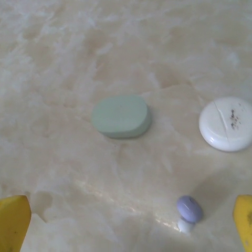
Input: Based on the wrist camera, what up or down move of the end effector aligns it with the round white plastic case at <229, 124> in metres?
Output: up 0.001
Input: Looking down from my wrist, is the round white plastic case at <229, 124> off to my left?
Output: no
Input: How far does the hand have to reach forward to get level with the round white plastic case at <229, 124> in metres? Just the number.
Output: 0.086
